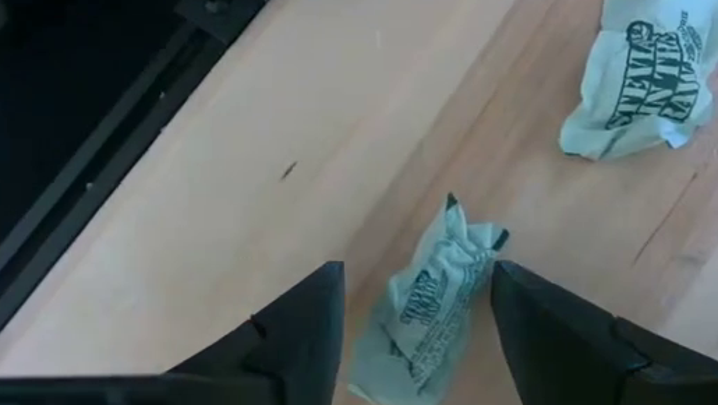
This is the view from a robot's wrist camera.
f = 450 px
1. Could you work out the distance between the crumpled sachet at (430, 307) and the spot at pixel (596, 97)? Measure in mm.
They're about 63 mm apart.
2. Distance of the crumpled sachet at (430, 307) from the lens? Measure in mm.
Looks like 97 mm.
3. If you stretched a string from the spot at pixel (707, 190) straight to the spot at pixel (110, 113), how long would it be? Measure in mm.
I'd say 164 mm.
